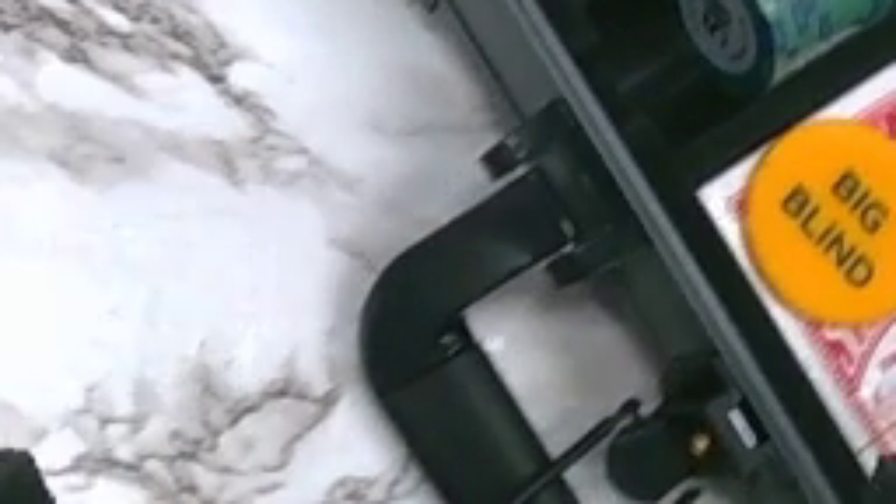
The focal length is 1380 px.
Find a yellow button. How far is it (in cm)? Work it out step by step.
Location: (841, 225)
Edges: (838, 120), (838, 323)
Size in the image = 323 - 120 = 203 px
Physical size: about 4.8 cm
Distance = focal length * physical size / size in the image = 1380 * 4.8 / 203 = 32.6 cm
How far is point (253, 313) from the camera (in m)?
0.31
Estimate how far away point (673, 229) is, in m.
0.28
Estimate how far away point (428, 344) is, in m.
0.30
